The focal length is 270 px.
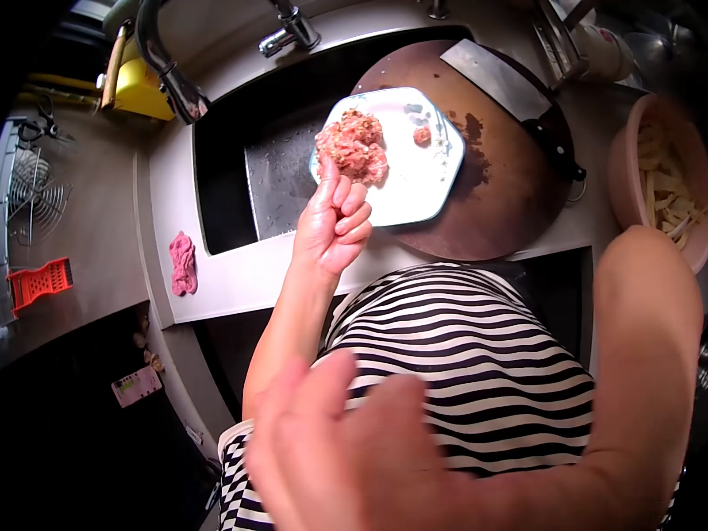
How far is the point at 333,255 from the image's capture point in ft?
0.894

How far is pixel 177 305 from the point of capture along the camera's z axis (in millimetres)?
568

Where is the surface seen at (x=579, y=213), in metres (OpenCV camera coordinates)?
(0.376, -0.095, 0.338)

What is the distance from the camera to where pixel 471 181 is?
0.355 meters

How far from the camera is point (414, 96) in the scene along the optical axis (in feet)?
1.065

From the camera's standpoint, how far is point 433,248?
38.4cm

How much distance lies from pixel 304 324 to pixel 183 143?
535mm

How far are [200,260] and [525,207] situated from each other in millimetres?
618

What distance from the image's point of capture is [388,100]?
33.6 cm

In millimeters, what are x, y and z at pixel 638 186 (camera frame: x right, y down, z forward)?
(386, -120, 207)

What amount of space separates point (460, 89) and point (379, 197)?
0.708 ft

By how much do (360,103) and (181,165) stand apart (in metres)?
0.441

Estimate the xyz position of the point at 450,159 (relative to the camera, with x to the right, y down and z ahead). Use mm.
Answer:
(126, -145, 332)

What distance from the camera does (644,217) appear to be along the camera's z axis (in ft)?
0.684

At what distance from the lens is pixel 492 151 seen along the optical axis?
0.338 meters

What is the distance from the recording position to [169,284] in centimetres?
55.7
